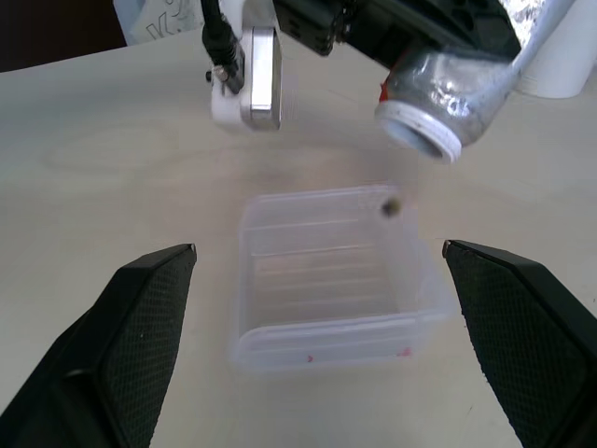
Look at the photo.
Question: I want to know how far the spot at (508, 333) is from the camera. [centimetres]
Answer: 7.3

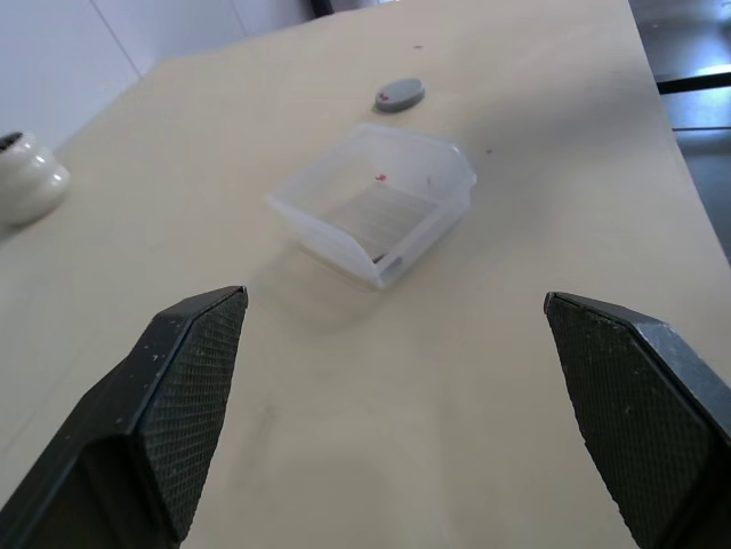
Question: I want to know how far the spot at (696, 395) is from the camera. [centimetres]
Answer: 6.0

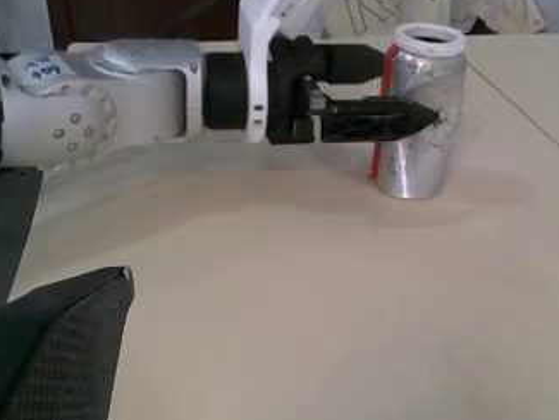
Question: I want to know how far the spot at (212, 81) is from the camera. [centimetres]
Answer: 38.5

